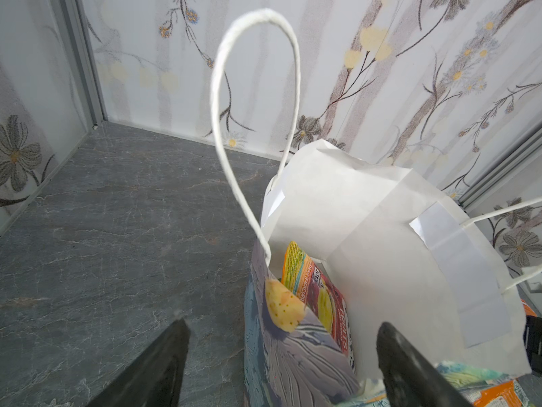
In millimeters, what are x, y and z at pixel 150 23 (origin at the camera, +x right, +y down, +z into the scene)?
(-234, -329, 455)

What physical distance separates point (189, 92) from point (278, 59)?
0.22 meters

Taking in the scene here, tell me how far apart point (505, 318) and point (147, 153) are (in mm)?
599

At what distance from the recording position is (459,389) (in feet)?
0.43

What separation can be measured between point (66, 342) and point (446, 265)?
16.88 inches

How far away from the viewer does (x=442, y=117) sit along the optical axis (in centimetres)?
60.8

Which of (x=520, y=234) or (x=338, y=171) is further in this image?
(x=520, y=234)

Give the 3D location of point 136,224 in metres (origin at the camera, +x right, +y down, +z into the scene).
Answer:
(-0.228, 0.034, 0.399)

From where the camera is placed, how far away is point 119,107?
55.9 cm

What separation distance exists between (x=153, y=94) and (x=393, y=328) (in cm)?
62.9

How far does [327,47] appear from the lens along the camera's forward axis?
49.2cm

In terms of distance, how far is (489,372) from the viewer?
12.3 centimetres

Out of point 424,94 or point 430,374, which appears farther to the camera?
point 424,94

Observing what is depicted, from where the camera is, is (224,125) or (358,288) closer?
(358,288)

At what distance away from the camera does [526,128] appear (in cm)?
63.9

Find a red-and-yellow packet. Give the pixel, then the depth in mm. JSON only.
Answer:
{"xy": [316, 292], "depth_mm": 266}

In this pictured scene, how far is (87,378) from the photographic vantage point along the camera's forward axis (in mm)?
267

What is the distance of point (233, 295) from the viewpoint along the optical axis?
36.6 cm
